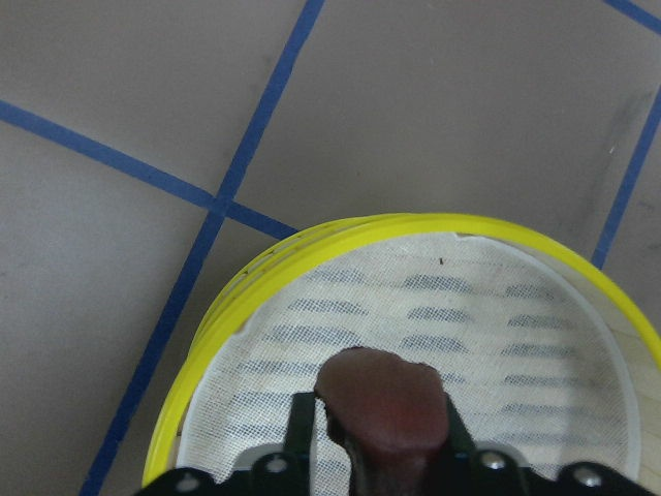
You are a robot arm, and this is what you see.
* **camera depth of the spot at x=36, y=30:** 266 mm
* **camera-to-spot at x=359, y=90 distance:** 298 mm
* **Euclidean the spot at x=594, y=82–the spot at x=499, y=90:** 71 mm
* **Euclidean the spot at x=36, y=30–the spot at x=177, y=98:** 83 mm
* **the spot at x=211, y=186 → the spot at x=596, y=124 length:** 260 mm
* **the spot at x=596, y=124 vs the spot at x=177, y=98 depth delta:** 47 mm
